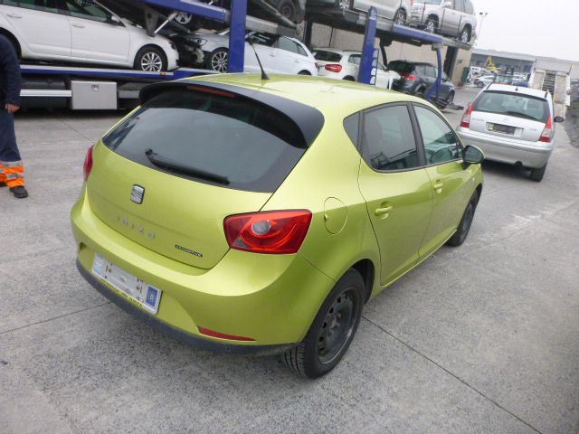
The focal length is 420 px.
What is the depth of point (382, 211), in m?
2.16
